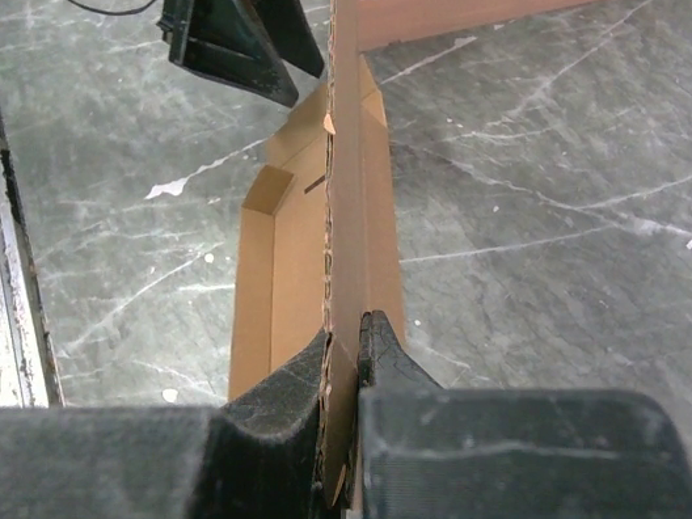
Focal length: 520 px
**Question:** What's the front-to-back distance from the surface at (349, 306) to the surface at (600, 353), relative to the camera?
**Answer:** 202 millimetres

**Question:** what depth is the surface at (475, 81) at
**Answer:** 443 millimetres

**Question:** The surface at (33, 236): more than 200 millimetres from the lens or not?
**Answer:** yes

**Question:** distance the surface at (403, 72) and the surface at (372, 71)
**Answer:** 28 millimetres

**Question:** What distance is the surface at (372, 71) from the camera at?
**Answer:** 467 millimetres

**Question:** what depth is the surface at (74, 216) at
**Answer:** 455 millimetres

**Question:** How far is the surface at (600, 353) from the surface at (475, 81)?
**Answer:** 252 millimetres

